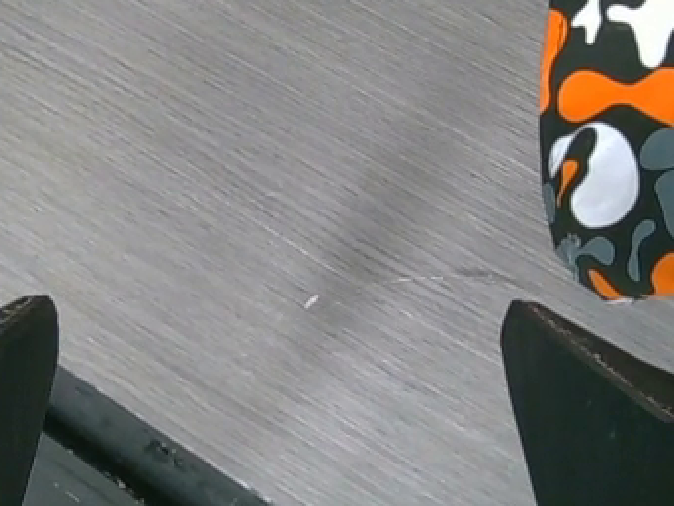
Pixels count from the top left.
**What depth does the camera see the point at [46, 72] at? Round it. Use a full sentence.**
The point at [46, 72] is at a depth of 38 cm.

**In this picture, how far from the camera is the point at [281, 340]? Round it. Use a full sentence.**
The z-distance from the camera to the point at [281, 340] is 38 cm.

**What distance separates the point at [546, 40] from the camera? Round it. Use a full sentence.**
The point at [546, 40] has a depth from the camera of 36 cm.

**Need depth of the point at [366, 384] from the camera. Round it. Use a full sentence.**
From where the picture was taken, the point at [366, 384] is about 38 cm away.

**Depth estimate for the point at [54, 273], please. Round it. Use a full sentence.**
The depth of the point at [54, 273] is 39 cm.

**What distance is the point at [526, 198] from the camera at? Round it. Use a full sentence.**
The picture puts the point at [526, 198] at a depth of 37 cm.

